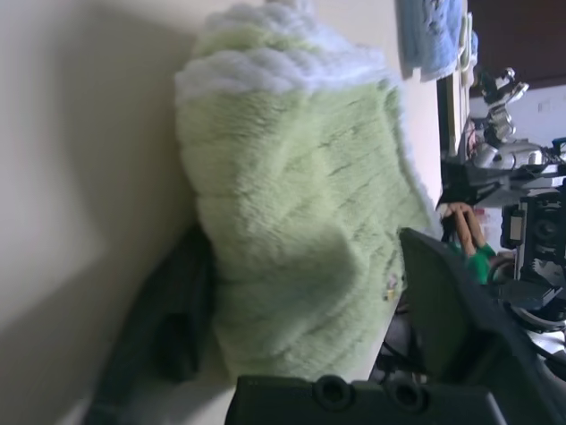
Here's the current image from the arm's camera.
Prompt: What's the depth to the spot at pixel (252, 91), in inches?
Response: 3.6 in.

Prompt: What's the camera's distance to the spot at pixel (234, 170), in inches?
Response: 3.6 in.

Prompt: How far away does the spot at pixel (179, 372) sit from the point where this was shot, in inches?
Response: 3.6 in.

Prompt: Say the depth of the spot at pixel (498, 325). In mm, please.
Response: 81 mm.

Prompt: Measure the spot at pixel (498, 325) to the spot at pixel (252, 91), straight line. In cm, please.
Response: 8.2 cm.

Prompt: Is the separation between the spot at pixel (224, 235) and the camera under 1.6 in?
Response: Nope.

